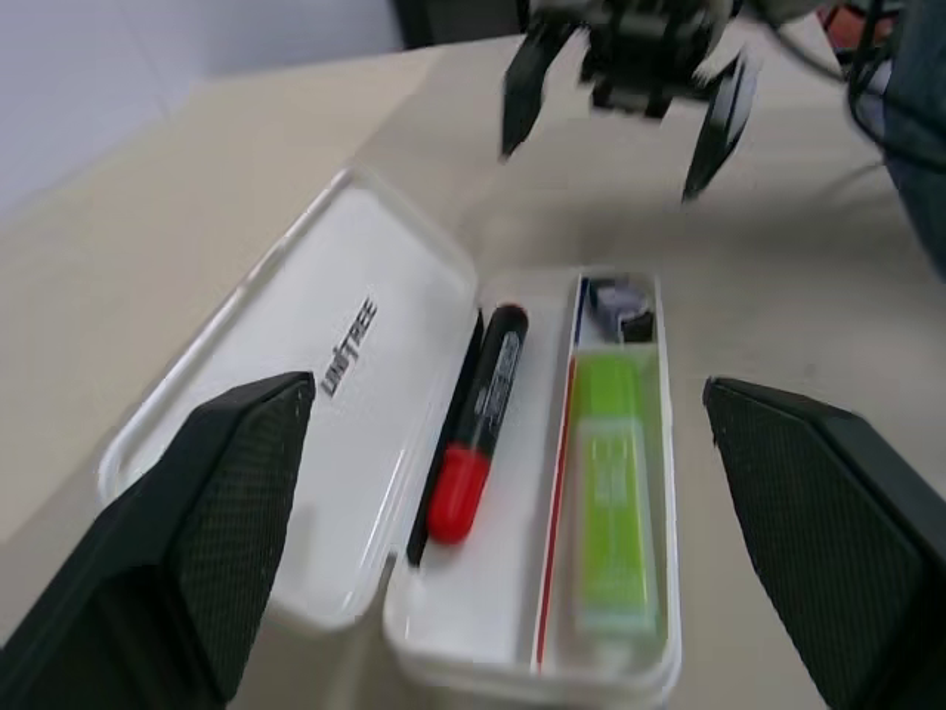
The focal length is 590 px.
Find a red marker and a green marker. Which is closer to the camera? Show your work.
Red marker: pixel (467, 457), depth ≈ 21.5 cm
Green marker: pixel (615, 598), depth ≈ 17.5 cm
Comparison: 17.5 < 21.5
Answer: green marker
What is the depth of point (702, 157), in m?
0.24
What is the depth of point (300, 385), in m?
0.10
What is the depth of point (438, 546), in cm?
20.2
